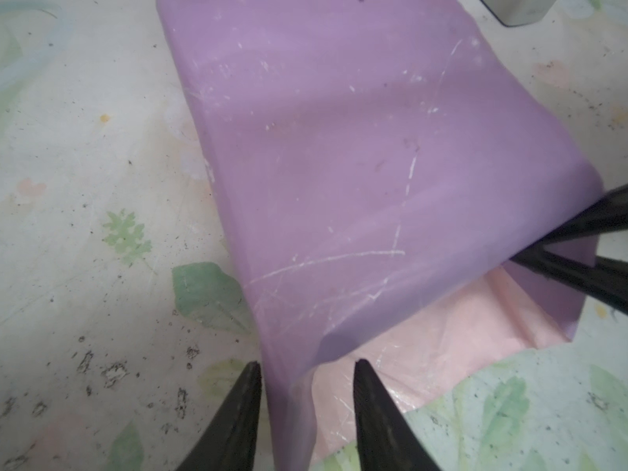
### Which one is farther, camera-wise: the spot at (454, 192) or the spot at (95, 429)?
The spot at (95, 429)

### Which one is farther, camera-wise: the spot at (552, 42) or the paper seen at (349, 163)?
The spot at (552, 42)

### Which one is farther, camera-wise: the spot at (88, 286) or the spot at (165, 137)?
The spot at (165, 137)

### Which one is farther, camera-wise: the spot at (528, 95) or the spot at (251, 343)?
The spot at (251, 343)

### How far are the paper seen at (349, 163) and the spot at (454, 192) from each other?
3.8 cm

